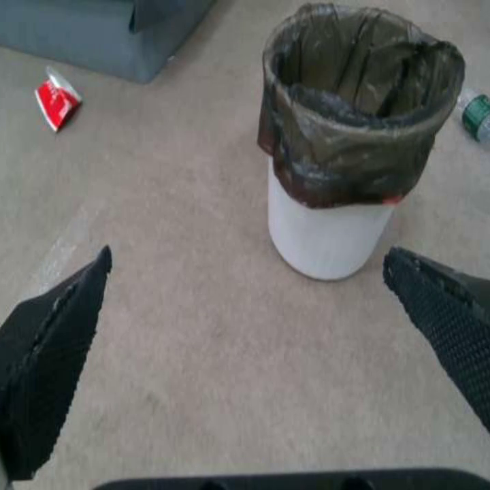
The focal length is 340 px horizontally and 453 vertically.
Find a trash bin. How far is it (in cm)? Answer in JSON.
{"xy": [362, 87], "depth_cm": 56.6}
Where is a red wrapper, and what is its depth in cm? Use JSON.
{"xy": [58, 99], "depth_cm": 85.7}
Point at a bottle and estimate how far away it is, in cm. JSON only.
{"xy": [487, 123], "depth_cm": 74.8}
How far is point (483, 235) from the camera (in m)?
0.632
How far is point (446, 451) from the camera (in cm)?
44.9
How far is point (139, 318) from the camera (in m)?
0.565
